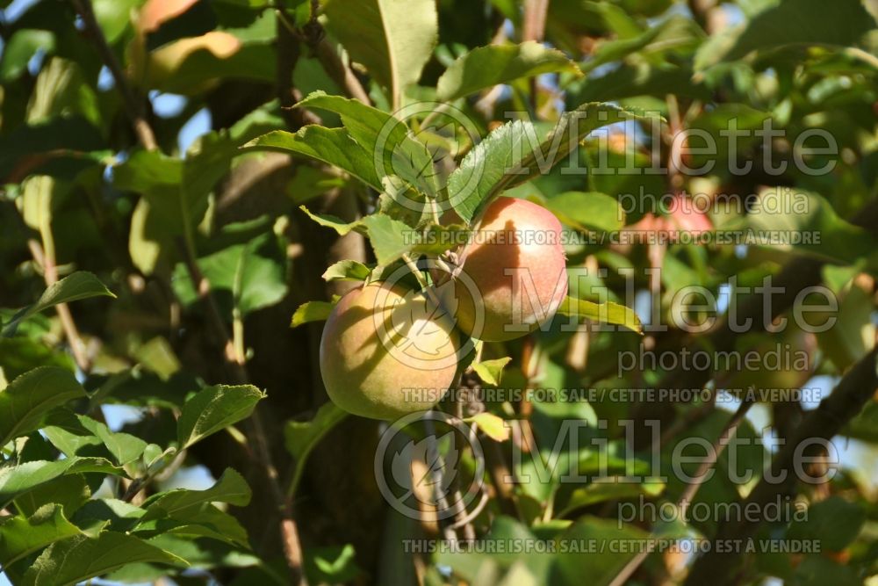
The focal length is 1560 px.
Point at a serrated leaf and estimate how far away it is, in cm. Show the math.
Pixel: (500, 68)
Edges: (436, 83), (564, 54)
Span in the image = sqrt((564 - 436)**2 + (83 - 54)**2) = 131 px
Actual span ~ 6.7 cm
Depth = focal length * actual span / span in the image = 1560 * 6.7 / 131 = 79.8 cm
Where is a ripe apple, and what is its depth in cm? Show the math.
Pixel: (510, 272)
Edges: (485, 339), (535, 204)
Span in the image = sqrt((535 - 485)**2 + (339 - 204)**2) = 144 px
Actual span ~ 6.7 cm
Depth = focal length * actual span / span in the image = 1560 * 6.7 / 144 = 72.6 cm
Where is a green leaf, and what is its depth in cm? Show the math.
Pixel: (521, 155)
Edges: (449, 194), (615, 106)
Span in the image = sqrt((615 - 449)**2 + (194 - 106)**2) = 188 px
Actual span ~ 8.5 cm
Depth = focal length * actual span / span in the image = 1560 * 8.5 / 188 = 70.5 cm
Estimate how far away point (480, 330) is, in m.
0.730
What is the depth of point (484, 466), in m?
0.956
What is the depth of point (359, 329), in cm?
72.1
